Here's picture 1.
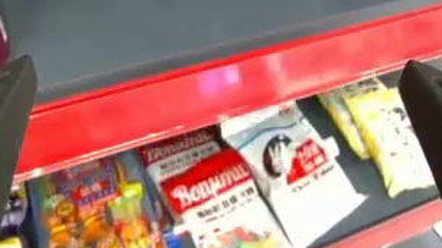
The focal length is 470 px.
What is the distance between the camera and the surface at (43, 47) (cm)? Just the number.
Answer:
27.1
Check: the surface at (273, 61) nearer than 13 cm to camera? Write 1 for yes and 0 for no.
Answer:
0
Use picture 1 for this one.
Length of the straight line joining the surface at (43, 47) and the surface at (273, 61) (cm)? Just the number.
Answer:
13.9
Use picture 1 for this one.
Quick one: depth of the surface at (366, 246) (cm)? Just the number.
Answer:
71.4
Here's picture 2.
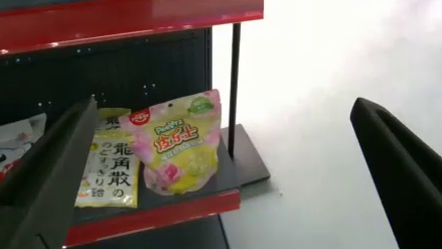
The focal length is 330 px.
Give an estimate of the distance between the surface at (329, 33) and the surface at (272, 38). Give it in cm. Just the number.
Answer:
37.5
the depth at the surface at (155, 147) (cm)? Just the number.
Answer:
57.2
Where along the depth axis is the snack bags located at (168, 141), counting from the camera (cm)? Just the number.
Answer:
57.9
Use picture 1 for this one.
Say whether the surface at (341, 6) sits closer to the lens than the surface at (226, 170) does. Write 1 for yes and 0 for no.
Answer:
1
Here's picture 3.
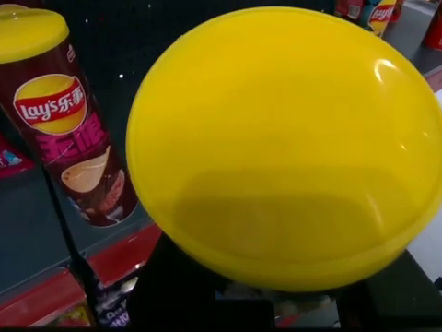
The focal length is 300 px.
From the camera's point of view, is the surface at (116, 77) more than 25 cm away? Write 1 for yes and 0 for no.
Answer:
1
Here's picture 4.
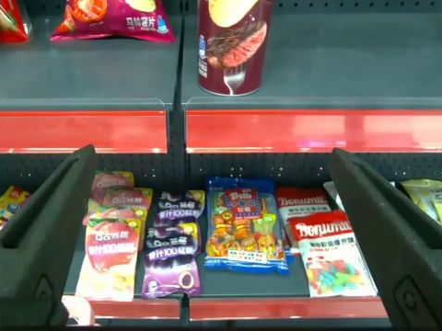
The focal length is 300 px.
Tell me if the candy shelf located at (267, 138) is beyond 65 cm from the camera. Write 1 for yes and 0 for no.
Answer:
0
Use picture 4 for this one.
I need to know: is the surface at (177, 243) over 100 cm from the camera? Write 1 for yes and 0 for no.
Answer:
0
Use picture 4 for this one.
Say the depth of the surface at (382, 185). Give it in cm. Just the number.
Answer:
10.0
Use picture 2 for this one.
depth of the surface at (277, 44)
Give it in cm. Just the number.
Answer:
205.7
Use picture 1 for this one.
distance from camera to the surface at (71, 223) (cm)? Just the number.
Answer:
60.5
